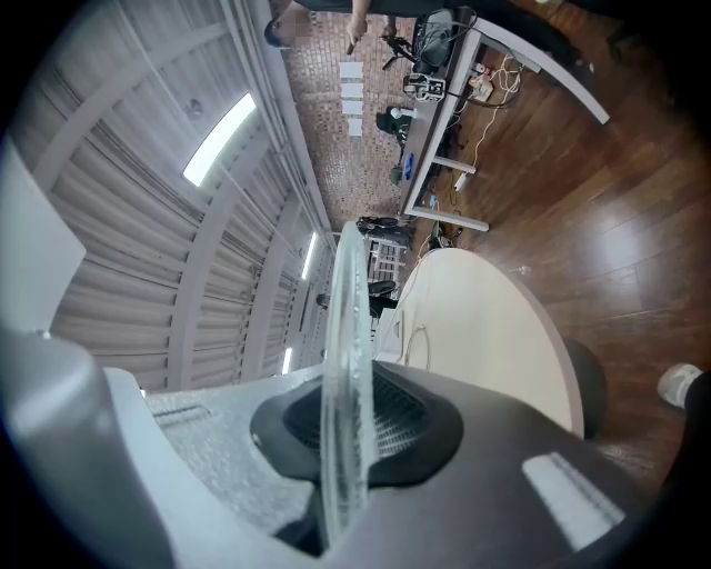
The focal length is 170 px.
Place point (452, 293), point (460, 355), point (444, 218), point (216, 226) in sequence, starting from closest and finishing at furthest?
point (460, 355) < point (452, 293) < point (444, 218) < point (216, 226)

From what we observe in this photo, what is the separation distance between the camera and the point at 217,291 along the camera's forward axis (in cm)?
179.7

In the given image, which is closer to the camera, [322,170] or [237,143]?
[237,143]

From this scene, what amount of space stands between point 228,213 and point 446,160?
2203mm

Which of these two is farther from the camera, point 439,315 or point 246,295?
point 246,295

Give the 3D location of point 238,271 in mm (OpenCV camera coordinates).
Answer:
(-1808, -125, 2160)

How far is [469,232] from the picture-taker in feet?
4.197

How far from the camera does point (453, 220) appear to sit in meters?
1.031

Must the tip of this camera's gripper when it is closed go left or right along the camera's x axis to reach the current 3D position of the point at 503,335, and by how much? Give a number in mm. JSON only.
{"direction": "right", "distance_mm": 166}

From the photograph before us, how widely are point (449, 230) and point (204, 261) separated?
256.5cm

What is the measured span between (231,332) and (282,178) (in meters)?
2.869

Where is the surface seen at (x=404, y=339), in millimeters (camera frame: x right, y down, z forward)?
(154, 204, 547)

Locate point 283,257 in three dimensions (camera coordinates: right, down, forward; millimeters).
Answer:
(-1380, -414, 2851)

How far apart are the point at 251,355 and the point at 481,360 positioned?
10.566ft

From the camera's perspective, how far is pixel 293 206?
9.917 feet

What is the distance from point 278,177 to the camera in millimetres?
2604

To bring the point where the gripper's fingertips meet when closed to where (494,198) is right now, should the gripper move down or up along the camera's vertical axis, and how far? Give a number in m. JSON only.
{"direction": "up", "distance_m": 0.642}

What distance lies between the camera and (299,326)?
422.1 centimetres

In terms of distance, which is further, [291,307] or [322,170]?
[291,307]

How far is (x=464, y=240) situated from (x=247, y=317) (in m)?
3.230

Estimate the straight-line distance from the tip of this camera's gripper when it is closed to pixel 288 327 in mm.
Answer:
4597

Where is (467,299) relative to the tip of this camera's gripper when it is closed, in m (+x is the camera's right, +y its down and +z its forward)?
(0.175, -0.023, 0.130)

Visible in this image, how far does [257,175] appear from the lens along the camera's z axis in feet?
6.798

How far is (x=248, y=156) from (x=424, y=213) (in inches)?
88.87

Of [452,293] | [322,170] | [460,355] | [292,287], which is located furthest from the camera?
[292,287]

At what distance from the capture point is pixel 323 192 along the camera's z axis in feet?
10.972

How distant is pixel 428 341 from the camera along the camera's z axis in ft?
1.165
